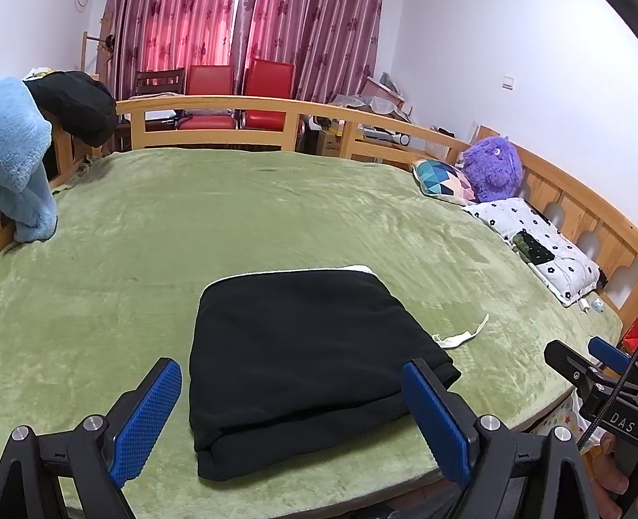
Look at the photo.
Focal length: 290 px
[request] State how much farther from the camera the blanket at [210, 236] is than the pants at [310, 360]. In millimetres, please.
[reply] 302 mm.
[request] Could you estimate how far point [521, 192] is from the camera? In millimetres, please.
[reply] 1267 mm.
[request] Not the pixel distance, the real one: how far is the blanket at [210, 236] from the pants at [310, 360]? In millimetres, please.
[reply] 419 mm.
